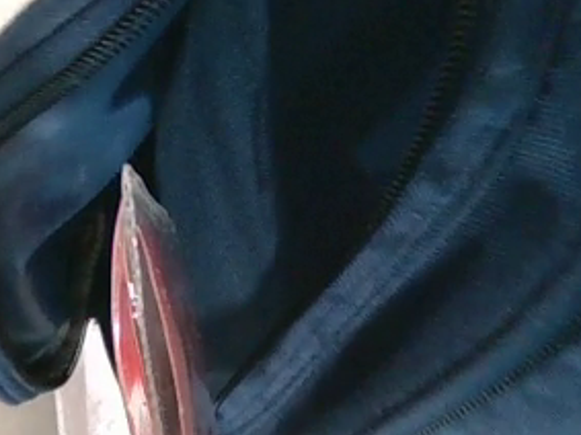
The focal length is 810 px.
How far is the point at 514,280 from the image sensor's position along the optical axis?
0.164 metres

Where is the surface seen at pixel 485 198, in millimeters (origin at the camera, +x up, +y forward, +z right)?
(3, 162, 37)

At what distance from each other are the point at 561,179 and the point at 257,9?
0.302ft

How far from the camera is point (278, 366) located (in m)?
0.208

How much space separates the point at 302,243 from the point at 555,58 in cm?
7.7

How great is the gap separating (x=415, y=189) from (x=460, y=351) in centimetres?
3.7

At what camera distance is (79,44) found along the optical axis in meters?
0.162

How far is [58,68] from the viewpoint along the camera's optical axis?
0.166 meters

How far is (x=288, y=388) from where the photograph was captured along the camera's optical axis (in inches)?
8.34

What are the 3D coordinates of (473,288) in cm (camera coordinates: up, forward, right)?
(-1.5, 17.1, 3.7)

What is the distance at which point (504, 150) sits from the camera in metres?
0.157

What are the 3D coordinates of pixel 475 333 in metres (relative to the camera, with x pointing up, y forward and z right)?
(-0.024, 0.172, 0.038)

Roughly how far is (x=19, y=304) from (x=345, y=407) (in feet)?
0.307

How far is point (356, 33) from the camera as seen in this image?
0.187 meters

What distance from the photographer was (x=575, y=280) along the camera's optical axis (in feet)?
0.514

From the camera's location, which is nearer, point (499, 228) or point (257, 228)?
point (499, 228)

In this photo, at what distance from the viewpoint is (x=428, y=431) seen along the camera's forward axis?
0.187 m

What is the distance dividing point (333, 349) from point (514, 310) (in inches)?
1.95
